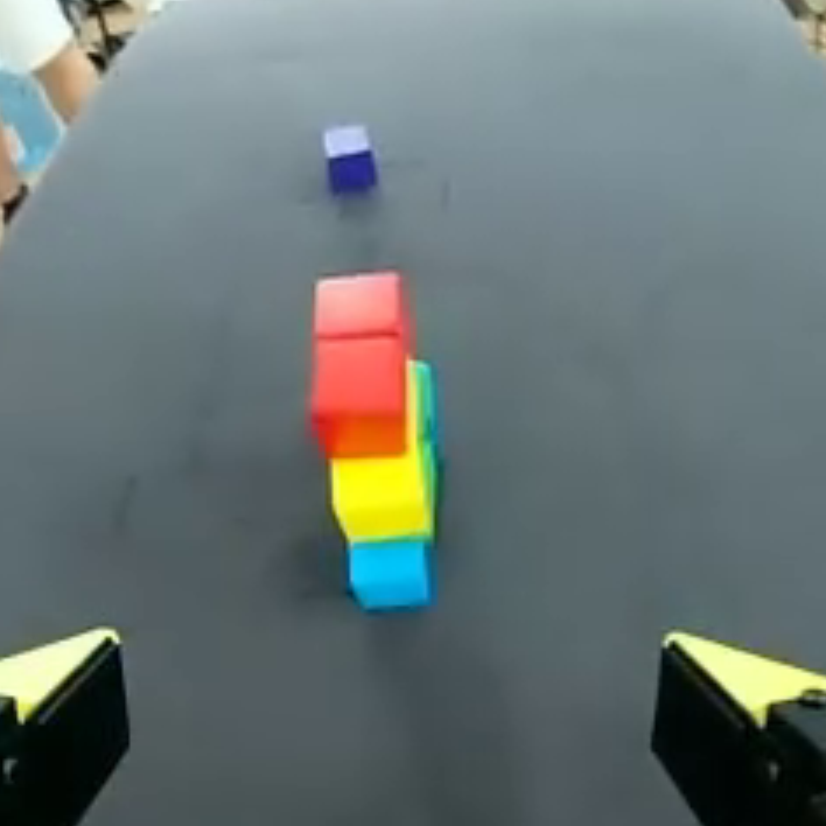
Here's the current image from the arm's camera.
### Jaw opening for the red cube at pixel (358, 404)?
approx. 3.0 cm

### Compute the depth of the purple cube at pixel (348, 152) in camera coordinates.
approx. 47.2 cm

